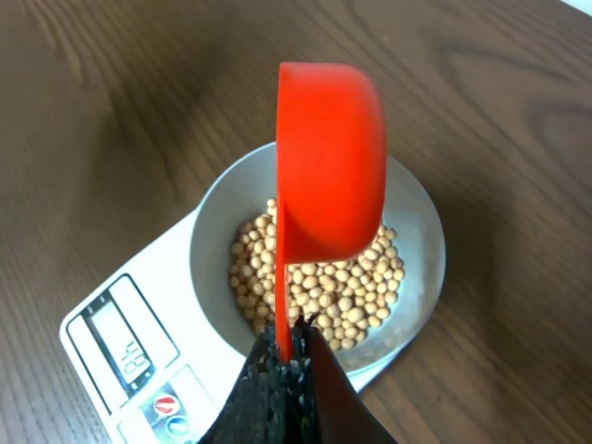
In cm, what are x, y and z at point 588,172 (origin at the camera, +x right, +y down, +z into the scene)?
(20.0, -3.4, 28.0)

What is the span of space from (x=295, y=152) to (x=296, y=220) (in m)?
0.02

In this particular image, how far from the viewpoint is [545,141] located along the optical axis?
29.3 centimetres

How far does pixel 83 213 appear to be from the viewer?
12.00 inches

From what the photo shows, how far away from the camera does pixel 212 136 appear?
1.057ft

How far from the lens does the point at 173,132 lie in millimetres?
327

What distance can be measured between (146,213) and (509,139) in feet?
0.90

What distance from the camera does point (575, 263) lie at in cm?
25.7

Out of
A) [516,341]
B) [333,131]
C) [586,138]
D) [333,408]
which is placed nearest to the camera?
[333,408]

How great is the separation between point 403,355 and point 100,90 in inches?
13.14

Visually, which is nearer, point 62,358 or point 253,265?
point 253,265

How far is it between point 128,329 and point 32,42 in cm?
33.3

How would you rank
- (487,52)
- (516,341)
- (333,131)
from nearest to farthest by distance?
1. (333,131)
2. (516,341)
3. (487,52)

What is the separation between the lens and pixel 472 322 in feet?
0.81

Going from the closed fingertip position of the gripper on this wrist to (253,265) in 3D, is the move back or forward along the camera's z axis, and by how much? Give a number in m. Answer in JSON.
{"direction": "forward", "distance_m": 0.127}

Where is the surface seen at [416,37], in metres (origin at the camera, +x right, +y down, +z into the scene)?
(0.102, -0.157, 0.344)

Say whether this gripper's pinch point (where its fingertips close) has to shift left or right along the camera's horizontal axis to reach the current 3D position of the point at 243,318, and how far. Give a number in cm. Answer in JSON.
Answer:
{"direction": "left", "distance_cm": 2.4}

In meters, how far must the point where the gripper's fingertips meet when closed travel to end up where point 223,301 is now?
0.12

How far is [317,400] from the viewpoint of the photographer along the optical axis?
6.4 centimetres

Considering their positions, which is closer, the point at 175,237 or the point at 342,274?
the point at 342,274

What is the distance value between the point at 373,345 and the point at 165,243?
0.15m

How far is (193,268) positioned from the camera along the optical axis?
19.0 centimetres

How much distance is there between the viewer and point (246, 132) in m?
0.32

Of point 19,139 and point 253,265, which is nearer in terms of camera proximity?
point 253,265

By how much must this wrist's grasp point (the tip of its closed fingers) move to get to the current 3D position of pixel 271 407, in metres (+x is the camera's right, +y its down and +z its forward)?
(0.000, -0.004, -0.029)

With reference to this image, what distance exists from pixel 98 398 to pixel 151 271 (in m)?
0.08

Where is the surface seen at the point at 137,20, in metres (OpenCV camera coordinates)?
(-0.158, -0.201, 0.388)
